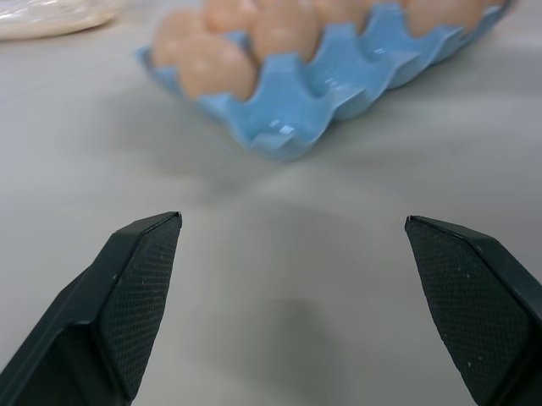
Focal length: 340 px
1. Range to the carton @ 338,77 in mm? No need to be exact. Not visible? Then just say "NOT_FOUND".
193 millimeters
